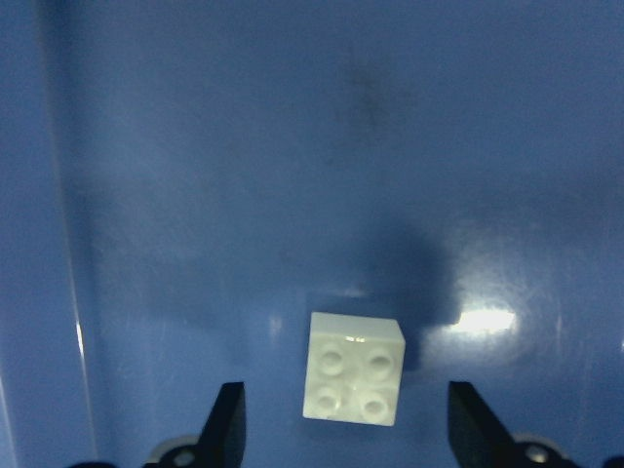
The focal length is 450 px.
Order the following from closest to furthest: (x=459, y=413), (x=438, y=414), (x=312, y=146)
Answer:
(x=459, y=413), (x=312, y=146), (x=438, y=414)

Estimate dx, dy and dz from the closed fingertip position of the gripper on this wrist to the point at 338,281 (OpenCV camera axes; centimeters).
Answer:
(-0.3, -4.1, 0.8)

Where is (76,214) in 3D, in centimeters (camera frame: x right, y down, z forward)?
(-8.7, -0.8, 16.6)

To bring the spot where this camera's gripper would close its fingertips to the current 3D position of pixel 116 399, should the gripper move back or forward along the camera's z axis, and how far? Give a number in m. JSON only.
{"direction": "forward", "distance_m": 0.021}

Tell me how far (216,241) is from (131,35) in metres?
0.08

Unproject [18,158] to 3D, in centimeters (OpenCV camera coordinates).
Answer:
(-9.9, -2.6, 15.0)

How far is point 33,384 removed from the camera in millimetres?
160

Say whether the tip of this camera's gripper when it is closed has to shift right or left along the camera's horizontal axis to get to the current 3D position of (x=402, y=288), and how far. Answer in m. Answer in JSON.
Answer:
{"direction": "right", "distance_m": 0.020}

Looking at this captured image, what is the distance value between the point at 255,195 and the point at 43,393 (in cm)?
10.6

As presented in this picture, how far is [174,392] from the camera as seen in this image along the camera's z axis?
0.18 m

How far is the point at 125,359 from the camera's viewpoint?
0.18 metres

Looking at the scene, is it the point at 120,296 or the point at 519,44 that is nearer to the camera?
the point at 519,44

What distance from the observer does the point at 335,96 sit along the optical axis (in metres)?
0.15

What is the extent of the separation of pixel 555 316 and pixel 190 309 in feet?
0.45

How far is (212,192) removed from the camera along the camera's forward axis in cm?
16.3

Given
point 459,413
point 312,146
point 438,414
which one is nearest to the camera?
point 459,413

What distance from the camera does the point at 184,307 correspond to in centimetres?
17.2

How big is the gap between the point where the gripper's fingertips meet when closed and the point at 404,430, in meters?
0.04

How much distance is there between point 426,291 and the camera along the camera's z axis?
6.62 inches

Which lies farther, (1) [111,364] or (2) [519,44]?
(1) [111,364]

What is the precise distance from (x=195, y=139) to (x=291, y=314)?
0.07m

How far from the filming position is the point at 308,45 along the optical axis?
152 millimetres

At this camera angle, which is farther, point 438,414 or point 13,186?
point 438,414

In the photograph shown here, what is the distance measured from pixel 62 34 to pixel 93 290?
0.09 meters

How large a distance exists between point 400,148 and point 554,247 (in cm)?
6.7

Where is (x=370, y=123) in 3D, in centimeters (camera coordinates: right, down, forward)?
(1.9, -3.9, 15.6)

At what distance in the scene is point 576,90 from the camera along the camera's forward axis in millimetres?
152
